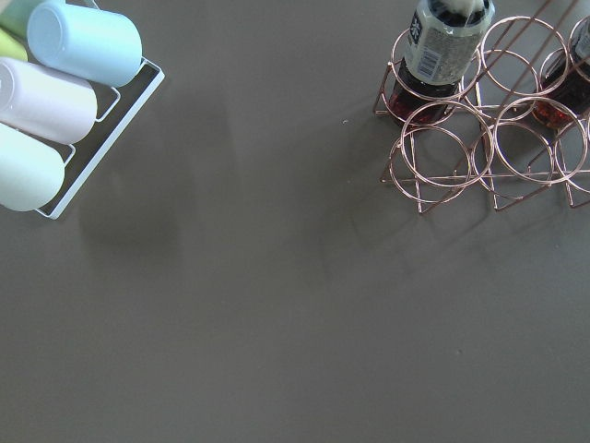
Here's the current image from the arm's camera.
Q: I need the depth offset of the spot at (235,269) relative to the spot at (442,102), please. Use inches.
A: 2.6
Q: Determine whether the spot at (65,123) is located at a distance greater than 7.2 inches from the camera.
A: Yes.
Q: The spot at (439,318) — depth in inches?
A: 18.9
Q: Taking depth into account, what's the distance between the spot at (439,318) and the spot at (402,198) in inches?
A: 5.6
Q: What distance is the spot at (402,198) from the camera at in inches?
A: 19.9
